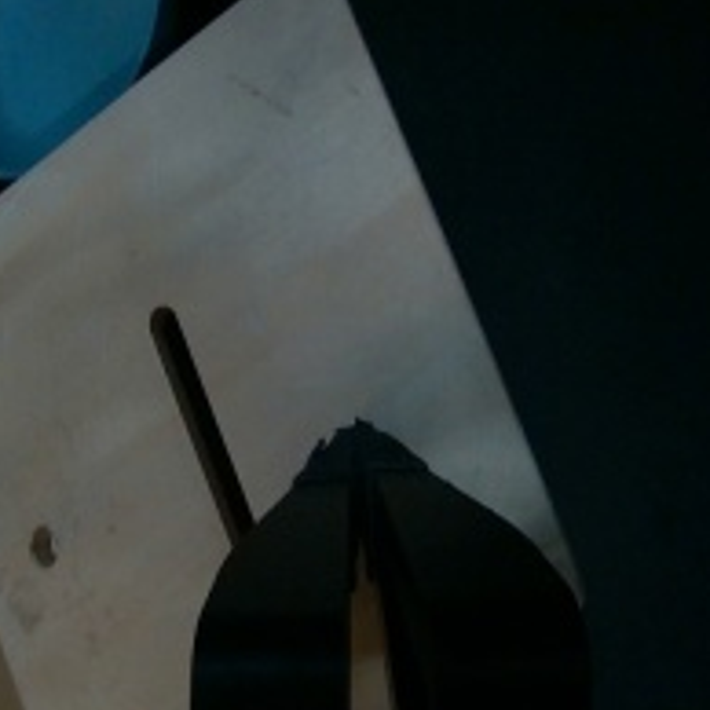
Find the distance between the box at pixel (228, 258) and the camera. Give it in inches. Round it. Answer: Approximately 6 in.
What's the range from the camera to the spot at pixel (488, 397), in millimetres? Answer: Somewhere near 151 mm.
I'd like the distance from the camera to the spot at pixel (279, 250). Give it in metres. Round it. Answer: It's about 0.16 m away.
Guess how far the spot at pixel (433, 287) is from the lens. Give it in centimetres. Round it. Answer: The camera is 15 cm from the spot at pixel (433, 287).
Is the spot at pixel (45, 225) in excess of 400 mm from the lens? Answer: no
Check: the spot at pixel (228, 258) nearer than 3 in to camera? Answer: no
